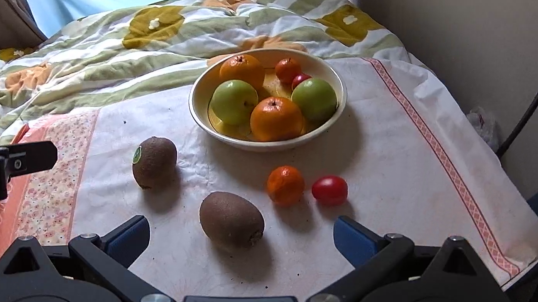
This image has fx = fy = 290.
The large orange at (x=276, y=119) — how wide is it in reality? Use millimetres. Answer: About 57 mm
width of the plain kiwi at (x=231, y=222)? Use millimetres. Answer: About 57 mm
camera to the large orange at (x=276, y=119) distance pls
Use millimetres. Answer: About 294 mm
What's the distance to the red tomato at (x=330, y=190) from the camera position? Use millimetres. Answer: About 259 mm
